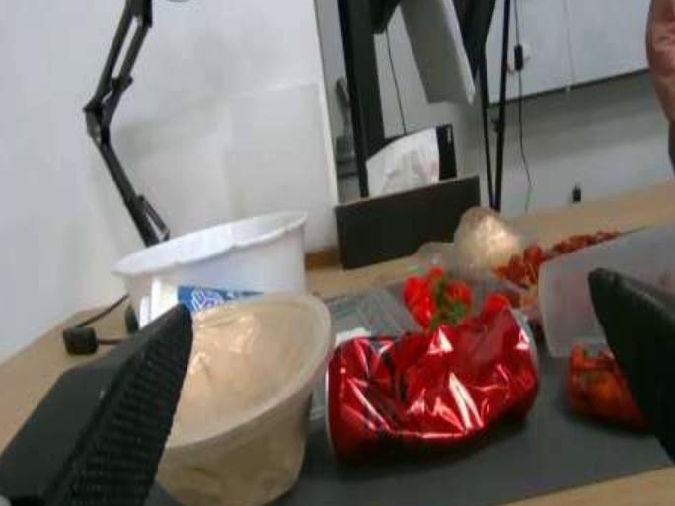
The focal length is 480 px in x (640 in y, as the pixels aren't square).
The surface at 112,67 and the surface at 426,31 sit about 39.4 in from each other.
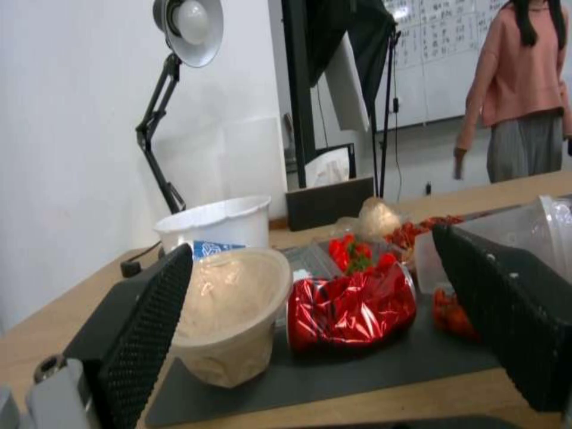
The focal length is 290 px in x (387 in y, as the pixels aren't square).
The surface at 557,49 and the surface at 95,158 sit about 81.3 in from each other.
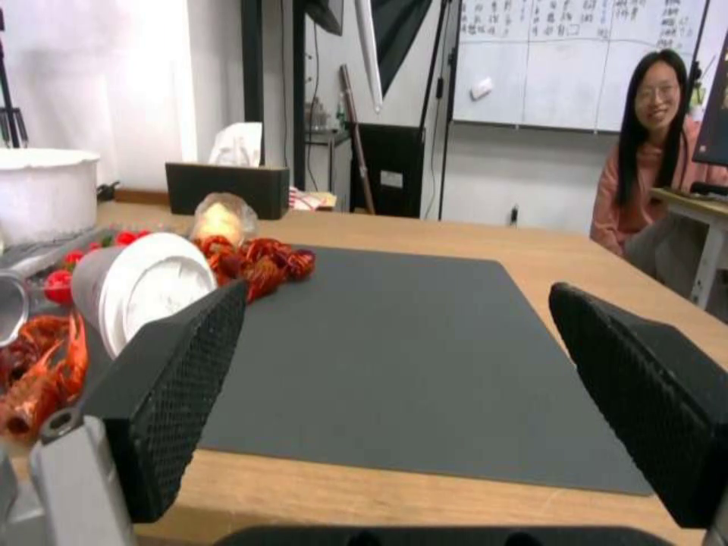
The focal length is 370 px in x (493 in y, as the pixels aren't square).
The surface at 463,345 and the surface at 26,327 sit about 14.6 in from each other.
